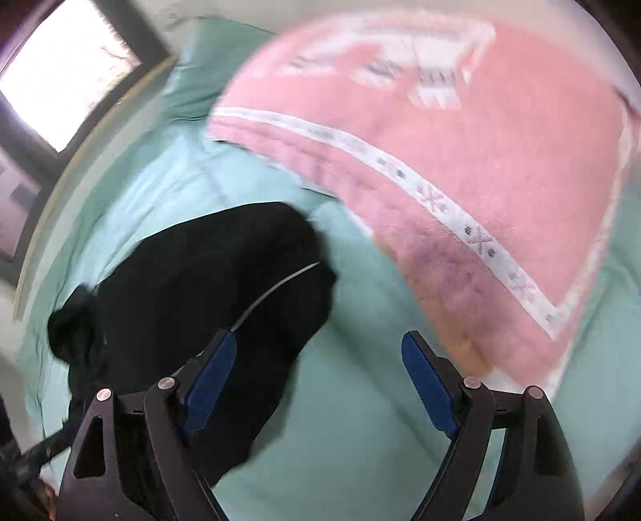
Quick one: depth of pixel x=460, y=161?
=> Approximately 0.138 m.
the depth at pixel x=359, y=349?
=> I'd estimate 0.210 m.
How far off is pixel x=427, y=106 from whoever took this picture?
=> 0.147 m, roughly.
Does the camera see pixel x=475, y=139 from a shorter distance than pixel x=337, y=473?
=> Yes
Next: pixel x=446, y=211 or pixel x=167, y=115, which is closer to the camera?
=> Looks like pixel x=446, y=211.
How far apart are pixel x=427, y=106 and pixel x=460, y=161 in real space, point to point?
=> Roughly 0.054 m.
